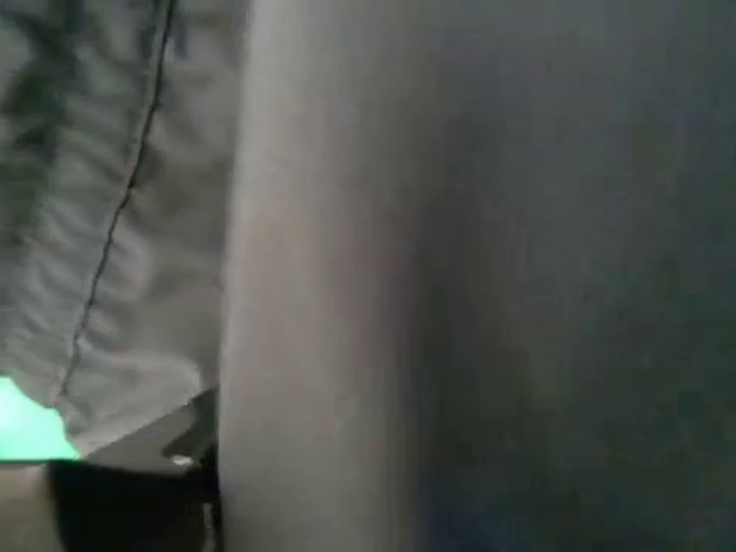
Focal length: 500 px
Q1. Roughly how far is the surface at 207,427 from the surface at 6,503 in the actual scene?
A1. Around 3.3 cm.

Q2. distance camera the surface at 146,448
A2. Around 6.1 cm.

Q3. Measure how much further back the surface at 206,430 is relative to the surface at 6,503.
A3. Around 3.1 cm.

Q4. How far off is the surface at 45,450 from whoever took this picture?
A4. Around 20.5 cm.

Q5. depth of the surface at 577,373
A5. Around 8.6 cm.

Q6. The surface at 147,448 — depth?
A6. Around 6.1 cm.

